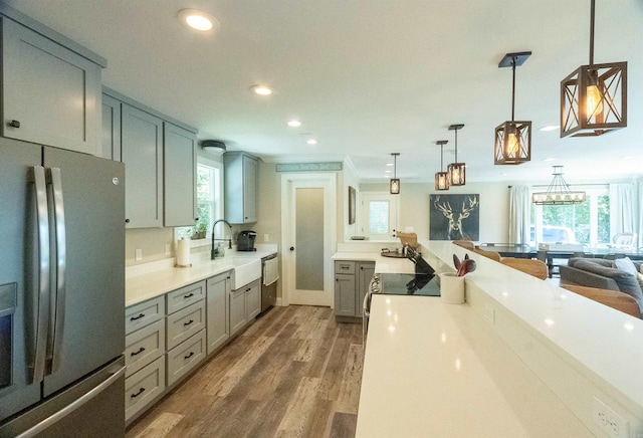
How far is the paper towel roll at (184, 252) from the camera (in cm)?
330.1
